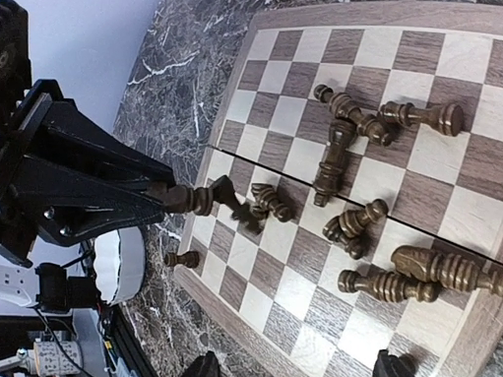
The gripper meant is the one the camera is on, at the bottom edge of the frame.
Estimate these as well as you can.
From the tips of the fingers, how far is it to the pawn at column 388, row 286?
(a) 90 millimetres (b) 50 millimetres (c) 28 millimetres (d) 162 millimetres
a
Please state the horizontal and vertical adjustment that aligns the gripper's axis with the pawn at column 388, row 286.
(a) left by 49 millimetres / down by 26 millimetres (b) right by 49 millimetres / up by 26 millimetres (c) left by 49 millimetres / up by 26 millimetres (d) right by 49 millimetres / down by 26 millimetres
d
